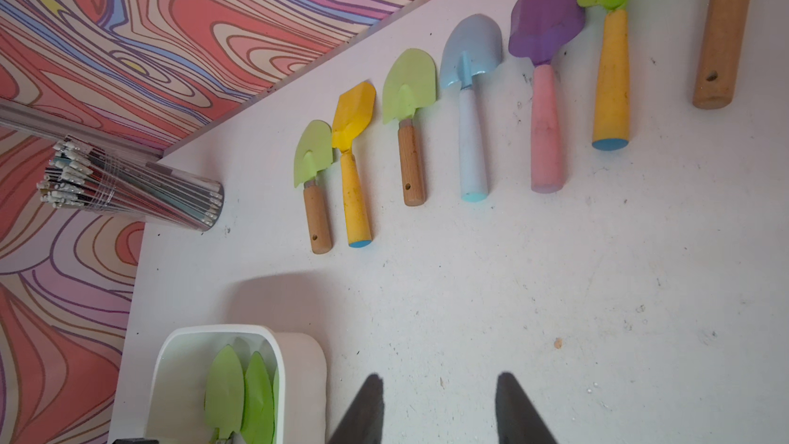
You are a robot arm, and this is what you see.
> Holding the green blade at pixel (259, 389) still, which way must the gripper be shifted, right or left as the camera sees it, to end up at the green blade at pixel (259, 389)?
Left.
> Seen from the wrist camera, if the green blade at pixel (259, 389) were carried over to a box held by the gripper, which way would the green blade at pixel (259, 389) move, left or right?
Right.
